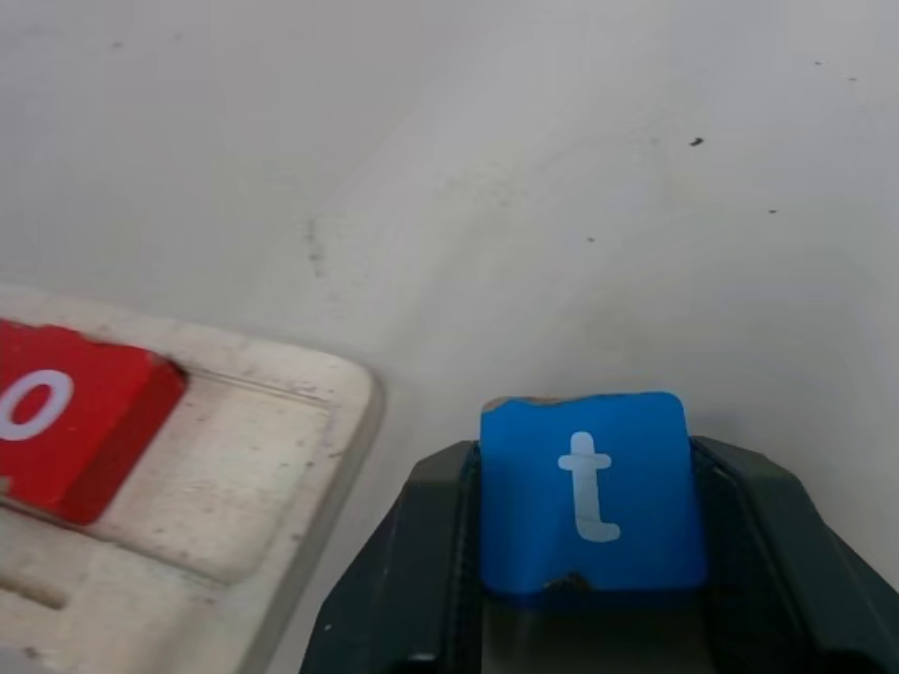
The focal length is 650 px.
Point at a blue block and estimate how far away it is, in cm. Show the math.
Pixel: (589, 497)
Edge pixels: (586, 397), (595, 591)
Apparent span = √((595 − 586)² + (591 − 397)²) = 194 px
Physical span ≈ 2.8 cm
Depth = focal length × physical span / apparent span = 650 × 2.8 / 194 = 9.4 cm
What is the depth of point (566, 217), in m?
0.136
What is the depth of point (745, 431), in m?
0.108
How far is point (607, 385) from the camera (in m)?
0.114
